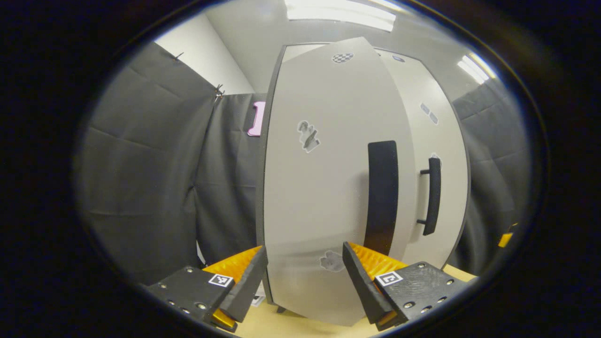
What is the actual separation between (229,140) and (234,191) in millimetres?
409

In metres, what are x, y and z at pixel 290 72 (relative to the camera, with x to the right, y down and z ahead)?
(-0.027, -0.295, 0.311)

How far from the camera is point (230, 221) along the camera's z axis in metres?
0.89

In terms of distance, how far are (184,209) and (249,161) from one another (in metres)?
0.59

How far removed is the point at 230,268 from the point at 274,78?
45.4cm

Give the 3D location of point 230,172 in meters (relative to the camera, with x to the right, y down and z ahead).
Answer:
(-0.475, -0.002, 0.927)

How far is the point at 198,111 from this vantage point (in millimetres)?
829

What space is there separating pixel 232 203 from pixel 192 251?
1.746ft

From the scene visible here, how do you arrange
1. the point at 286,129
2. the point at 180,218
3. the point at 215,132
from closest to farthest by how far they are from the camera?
the point at 286,129
the point at 180,218
the point at 215,132

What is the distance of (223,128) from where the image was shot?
0.95 metres

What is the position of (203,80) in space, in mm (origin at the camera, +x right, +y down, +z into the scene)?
(-778, -825, 788)

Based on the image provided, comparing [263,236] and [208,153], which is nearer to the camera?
[263,236]

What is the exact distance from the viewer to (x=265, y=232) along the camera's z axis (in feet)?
0.96

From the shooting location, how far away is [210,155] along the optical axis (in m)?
0.91

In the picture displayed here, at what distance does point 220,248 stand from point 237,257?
3.433 feet

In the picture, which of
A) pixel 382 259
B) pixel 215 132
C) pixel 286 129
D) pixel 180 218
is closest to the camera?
pixel 382 259

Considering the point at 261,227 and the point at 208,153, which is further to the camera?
the point at 208,153

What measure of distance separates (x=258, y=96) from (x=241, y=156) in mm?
581

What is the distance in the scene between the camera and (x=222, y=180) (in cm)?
90.8

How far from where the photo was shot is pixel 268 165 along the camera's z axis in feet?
1.00

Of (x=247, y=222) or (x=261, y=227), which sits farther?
(x=247, y=222)

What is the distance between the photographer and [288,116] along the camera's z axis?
289mm

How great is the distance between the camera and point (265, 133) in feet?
1.05
